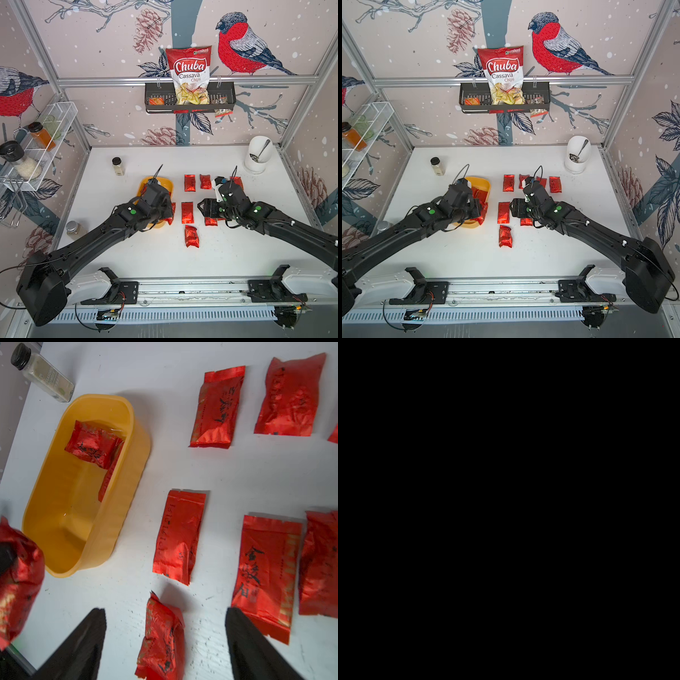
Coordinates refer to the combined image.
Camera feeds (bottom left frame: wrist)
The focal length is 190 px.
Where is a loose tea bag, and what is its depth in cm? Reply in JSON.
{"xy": [162, 637], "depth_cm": 20.9}
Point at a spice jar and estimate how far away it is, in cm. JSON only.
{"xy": [45, 370], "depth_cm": 37.2}
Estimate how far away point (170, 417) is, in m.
0.29
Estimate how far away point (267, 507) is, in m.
0.21
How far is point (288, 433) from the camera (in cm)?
20.3
